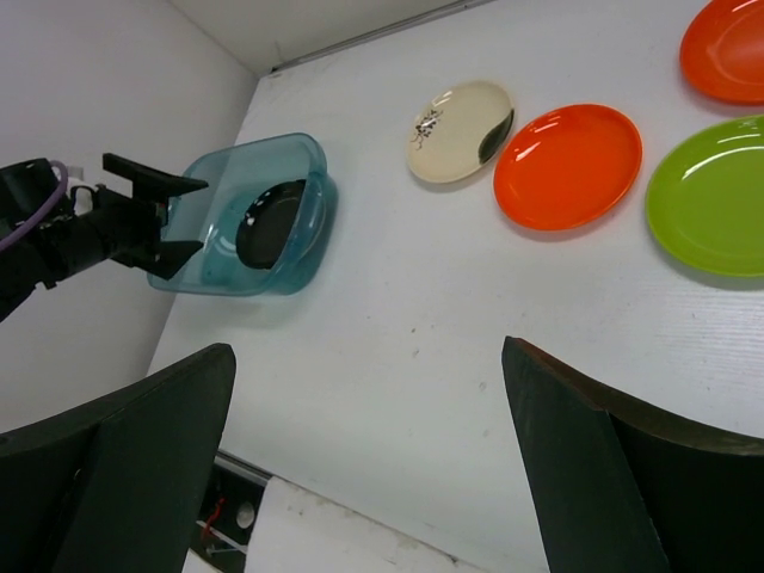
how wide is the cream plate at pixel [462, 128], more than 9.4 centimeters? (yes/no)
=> yes
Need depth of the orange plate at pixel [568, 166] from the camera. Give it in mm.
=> about 499 millimeters
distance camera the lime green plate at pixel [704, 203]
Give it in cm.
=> about 41.0 centimeters
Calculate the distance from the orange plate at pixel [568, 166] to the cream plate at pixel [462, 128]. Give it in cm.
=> about 16.2 centimeters
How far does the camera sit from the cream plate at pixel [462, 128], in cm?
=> about 60.5 centimeters
